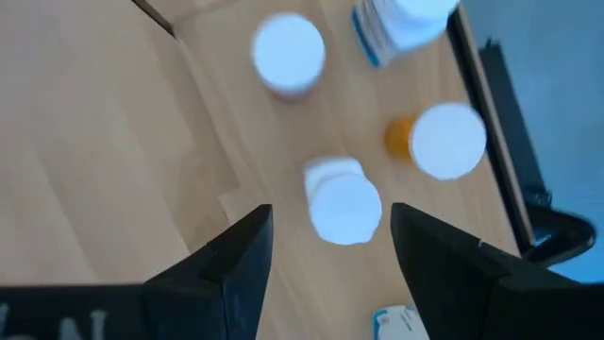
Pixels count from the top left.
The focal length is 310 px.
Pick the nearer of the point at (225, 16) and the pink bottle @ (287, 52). The pink bottle @ (287, 52).
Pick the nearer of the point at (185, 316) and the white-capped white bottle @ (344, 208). The point at (185, 316).
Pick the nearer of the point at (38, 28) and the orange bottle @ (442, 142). The orange bottle @ (442, 142).
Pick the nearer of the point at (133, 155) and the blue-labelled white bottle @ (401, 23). The blue-labelled white bottle @ (401, 23).
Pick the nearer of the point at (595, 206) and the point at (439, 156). The point at (439, 156).
